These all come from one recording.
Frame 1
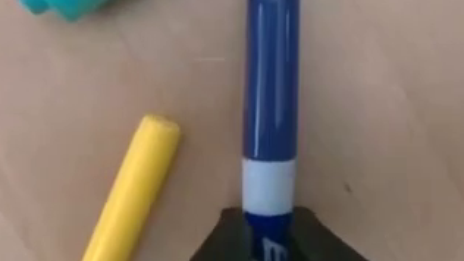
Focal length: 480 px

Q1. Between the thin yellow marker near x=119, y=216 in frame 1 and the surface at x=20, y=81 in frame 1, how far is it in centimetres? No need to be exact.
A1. 4 cm

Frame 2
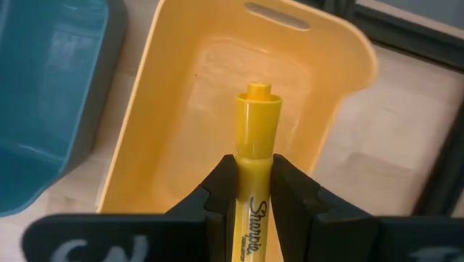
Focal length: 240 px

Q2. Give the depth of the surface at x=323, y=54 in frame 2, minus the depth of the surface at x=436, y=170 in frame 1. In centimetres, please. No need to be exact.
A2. 8 cm

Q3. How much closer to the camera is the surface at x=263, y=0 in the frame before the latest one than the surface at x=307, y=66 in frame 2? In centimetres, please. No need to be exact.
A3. 12 cm

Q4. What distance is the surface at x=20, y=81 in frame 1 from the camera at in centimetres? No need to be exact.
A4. 10 cm

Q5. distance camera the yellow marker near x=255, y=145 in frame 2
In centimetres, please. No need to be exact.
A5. 9 cm

